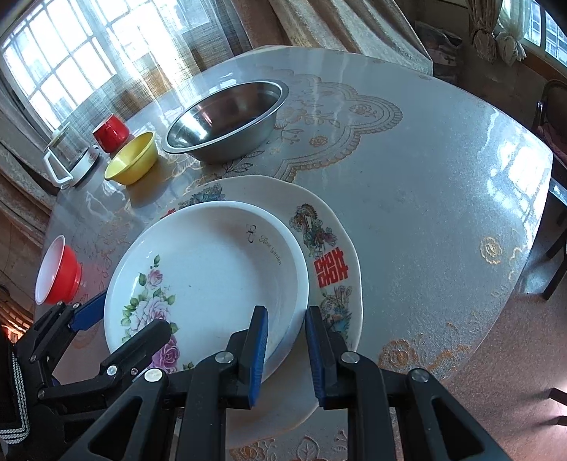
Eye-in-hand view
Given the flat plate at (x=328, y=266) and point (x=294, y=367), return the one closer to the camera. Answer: point (x=294, y=367)
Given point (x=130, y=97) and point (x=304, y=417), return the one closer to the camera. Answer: point (x=304, y=417)
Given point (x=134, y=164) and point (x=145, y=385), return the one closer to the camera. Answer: point (x=145, y=385)
